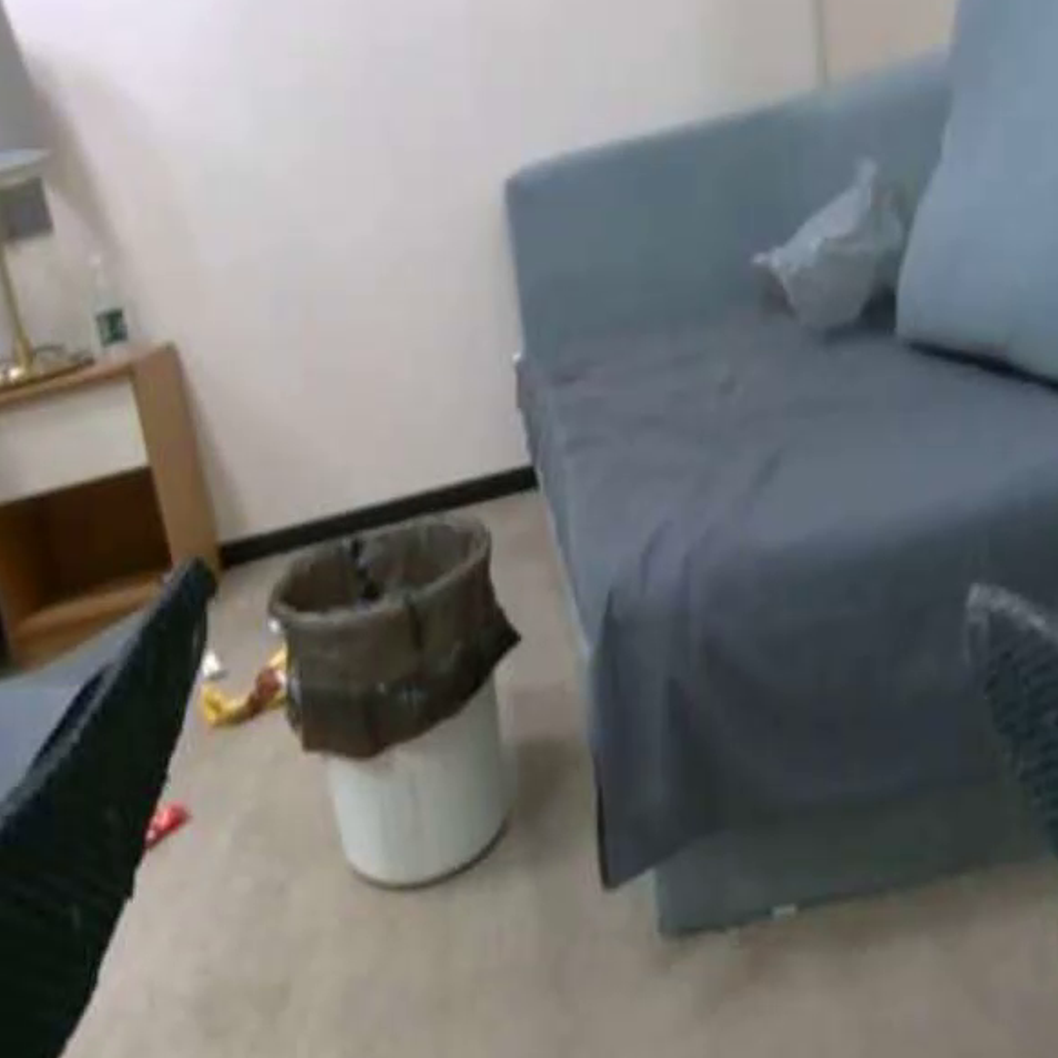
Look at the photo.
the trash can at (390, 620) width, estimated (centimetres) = 22
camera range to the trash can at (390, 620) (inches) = 35
